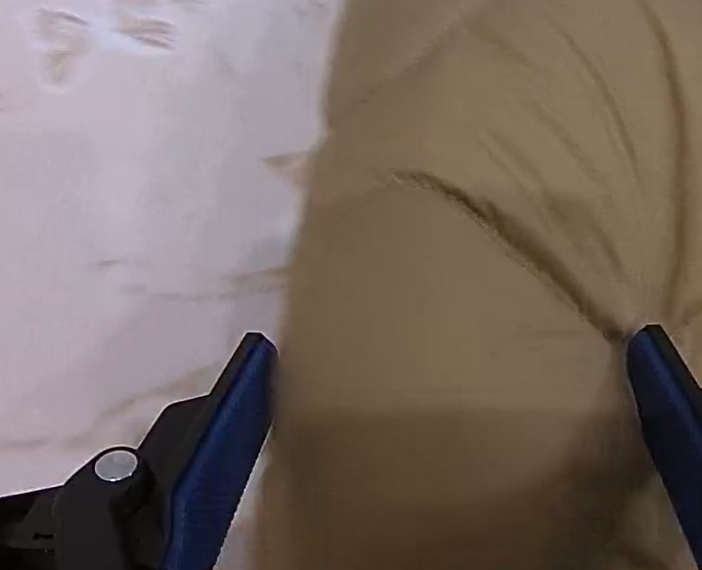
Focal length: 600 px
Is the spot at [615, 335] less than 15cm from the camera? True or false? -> true
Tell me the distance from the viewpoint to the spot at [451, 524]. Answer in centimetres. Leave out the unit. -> 10.6
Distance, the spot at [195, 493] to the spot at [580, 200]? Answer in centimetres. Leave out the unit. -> 8.9
